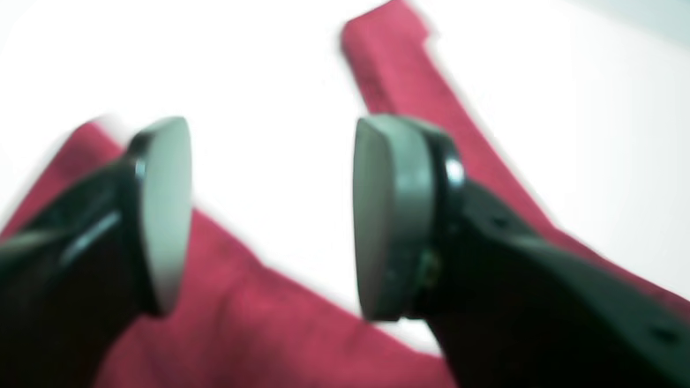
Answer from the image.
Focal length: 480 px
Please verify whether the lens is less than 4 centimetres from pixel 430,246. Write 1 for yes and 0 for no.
0
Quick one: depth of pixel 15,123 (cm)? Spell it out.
Twenty-one centimetres.
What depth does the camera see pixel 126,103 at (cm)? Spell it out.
Twenty-three centimetres.
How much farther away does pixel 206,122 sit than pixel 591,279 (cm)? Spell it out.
Seventeen centimetres.
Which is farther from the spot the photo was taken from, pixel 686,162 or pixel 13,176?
Pixel 686,162.
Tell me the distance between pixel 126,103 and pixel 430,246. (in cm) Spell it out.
Twenty centimetres.
